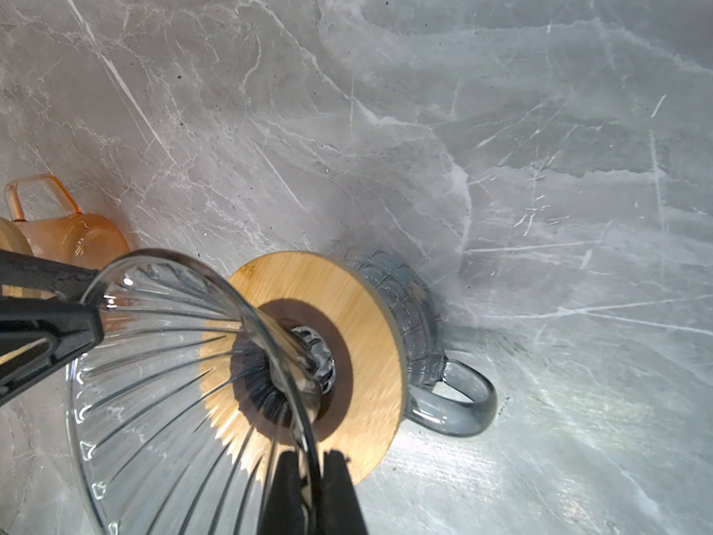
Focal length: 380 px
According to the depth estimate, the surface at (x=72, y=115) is 33.9 centimeters from the camera.
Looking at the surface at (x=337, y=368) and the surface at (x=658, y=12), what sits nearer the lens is the surface at (x=337, y=368).
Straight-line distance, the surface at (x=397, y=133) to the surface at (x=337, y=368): 16.1 centimeters.
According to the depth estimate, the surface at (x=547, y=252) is 23.5 centimeters from the camera.
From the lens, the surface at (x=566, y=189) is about 23.1 centimeters away.
